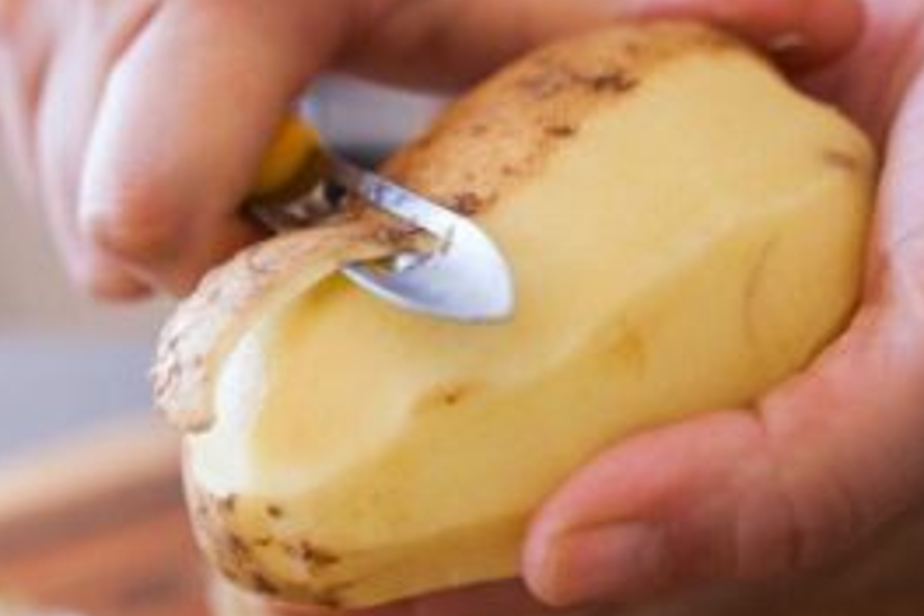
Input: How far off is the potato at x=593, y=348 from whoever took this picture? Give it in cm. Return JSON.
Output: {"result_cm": 38.2}
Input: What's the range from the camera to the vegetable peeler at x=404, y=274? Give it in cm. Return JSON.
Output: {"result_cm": 37.6}
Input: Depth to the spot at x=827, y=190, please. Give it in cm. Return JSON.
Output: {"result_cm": 40.6}
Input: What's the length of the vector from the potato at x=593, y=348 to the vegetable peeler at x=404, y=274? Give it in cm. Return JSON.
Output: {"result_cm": 3.1}
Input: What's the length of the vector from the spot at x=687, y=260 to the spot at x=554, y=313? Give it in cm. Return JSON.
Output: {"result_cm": 2.4}
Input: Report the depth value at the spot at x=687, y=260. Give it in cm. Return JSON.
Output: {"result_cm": 39.2}
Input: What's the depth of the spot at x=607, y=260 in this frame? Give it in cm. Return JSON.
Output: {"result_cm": 38.8}
